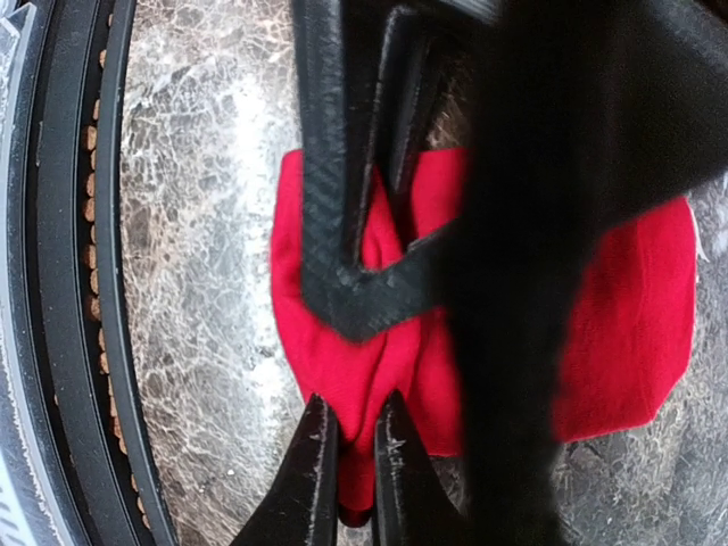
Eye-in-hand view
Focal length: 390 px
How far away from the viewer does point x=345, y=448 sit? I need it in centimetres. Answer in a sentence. From the viewpoint of this photo, point x=345, y=448 is 7.1cm away.
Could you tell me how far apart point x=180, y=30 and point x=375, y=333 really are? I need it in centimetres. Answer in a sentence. Taking depth into account, point x=180, y=30 and point x=375, y=333 are 11.2cm apart.
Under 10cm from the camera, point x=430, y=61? yes
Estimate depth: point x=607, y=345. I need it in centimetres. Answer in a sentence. Relative to the camera, point x=607, y=345 sits at a depth of 9.0cm.
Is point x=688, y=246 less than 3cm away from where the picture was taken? no
